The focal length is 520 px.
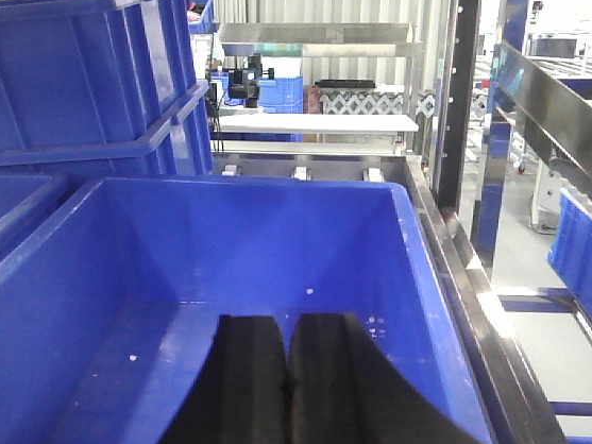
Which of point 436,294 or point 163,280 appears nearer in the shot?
point 436,294

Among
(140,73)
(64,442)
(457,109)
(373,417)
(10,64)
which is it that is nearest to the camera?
(373,417)

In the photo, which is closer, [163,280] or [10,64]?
[10,64]

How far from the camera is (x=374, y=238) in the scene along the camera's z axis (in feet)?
1.920

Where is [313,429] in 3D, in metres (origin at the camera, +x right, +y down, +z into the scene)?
(0.002, 0.031, 0.079)

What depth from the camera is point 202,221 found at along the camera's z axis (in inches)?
23.30

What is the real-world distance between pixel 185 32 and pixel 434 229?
1.561ft

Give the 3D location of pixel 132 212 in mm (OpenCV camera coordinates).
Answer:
(-185, -10, 592)

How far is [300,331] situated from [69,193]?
561mm

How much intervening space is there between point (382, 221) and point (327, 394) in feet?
1.599

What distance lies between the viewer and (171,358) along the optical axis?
559mm

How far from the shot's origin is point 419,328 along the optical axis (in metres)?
0.387

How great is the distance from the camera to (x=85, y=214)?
1.746 feet

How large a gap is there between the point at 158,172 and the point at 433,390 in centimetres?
41.6

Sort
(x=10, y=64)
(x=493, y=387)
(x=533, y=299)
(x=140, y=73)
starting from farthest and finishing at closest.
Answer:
(x=533, y=299) > (x=140, y=73) > (x=10, y=64) > (x=493, y=387)

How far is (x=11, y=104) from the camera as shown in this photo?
1.856 feet

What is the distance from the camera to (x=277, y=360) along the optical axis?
9.5cm

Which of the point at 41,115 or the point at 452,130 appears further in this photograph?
the point at 452,130

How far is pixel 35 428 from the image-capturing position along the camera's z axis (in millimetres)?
446

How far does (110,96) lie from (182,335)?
0.276 meters

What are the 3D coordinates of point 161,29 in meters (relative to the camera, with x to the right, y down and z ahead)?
(-0.178, -0.255, 0.686)

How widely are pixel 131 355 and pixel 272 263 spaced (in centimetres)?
18.1

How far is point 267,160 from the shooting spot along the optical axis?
1.018 metres
